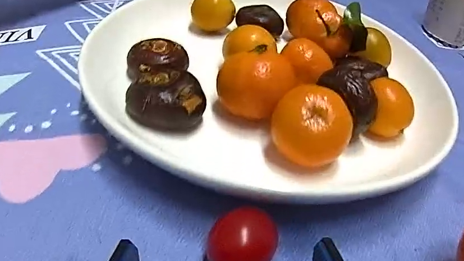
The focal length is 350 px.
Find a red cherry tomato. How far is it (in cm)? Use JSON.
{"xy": [242, 243], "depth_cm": 12.8}
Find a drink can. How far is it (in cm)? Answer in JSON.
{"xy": [452, 8], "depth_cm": 32.3}
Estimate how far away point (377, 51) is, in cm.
23.5
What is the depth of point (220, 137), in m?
0.192
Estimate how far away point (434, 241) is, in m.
0.161
